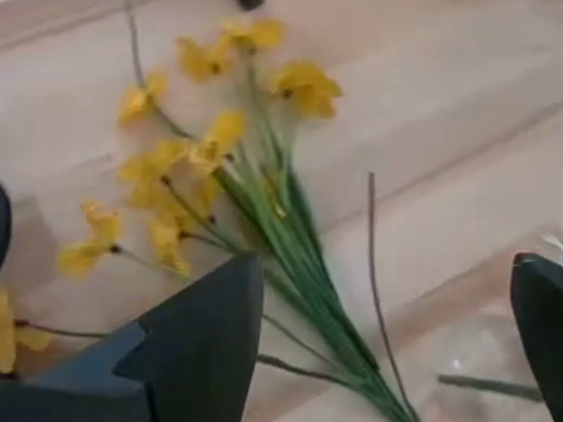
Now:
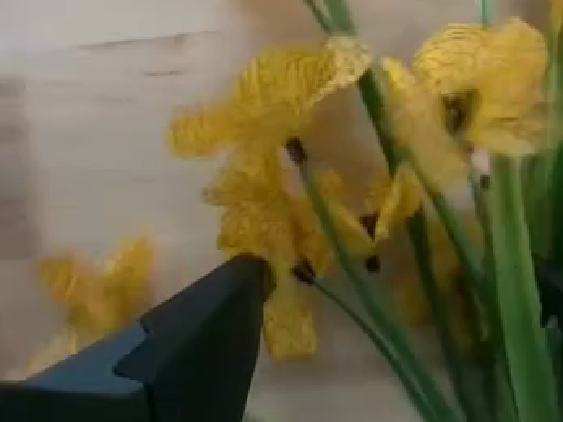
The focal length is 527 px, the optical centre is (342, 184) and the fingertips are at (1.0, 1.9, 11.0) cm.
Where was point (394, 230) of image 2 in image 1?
[216, 203]
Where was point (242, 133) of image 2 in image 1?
[139, 174]
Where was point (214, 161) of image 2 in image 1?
[130, 186]
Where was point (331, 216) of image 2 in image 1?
[188, 203]
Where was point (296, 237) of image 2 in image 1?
[170, 210]
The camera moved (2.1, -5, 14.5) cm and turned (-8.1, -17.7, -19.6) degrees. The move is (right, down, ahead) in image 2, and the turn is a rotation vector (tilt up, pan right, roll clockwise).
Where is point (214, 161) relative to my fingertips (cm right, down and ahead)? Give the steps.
Match in image 1: (130, 186)
Lens distortion: small
Corrected for the turn = (130, 186) rotated by (8.1, 17.7, 19.6) degrees = (322, 73)
Parallax in x = 322 - 214 = 108 px
Pixels from centre = 322 - 342 = -20 px
Depth = (focal length * move right - pixels from centre * move ahead) / parallax = (527 * 2.1 - (-20) * 14.5) / 108 = (1106.7 - (-290)) / 108 = 1396.7 / 108 = 12.9 cm
Right of the camera = (x - centre x) * depth / focal length = (214 - 342) * 12.9 / 527 = -3.1 cm
Down from the camera = (y - centre y) * depth / focal length = (161 - 184) * 12.9 / 527 = -0.6 cm
Offset = (right, down, depth) - fingertips = (-3.1, -0.6, 12.9) - (1.0, 1.9, 11.0) = (-4.1, -2.5, 1.9) cm
Is that point where the fingertips would close? no
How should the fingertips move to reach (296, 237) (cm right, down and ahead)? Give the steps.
Match in image 1: (170, 210)
Lens distortion: small
Corrected for the turn = (170, 210) rotated by (8.1, 17.7, 19.6) degrees = (349, 107)
Parallax in y = 107 - 237 = -130 px
Pixels from centre = 107 - 184 = -77 px
Depth = (focal length * move down - pixels from centre * move ahead) / parallax = (527 * (-5) - (-77) * 14.5) / (-130) = (-2635 - (-1116.5)) / (-130) = -1518.5 / (-130) = 11.7 cm
Right of the camera = (x - centre x) * depth / focal length = (296 - 342) * 11.7 / 527 = -1.0 cm
Down from the camera = (y - centre y) * depth / focal length = (237 - 184) * 11.7 / 527 = 1.2 cm
Offset = (right, down, depth) - fingertips = (-1.0, 1.2, 11.7) - (1.0, 1.9, 11.0) = (-2.0, -0.7, 0.7) cm
Is that point where the fingertips would close? maybe
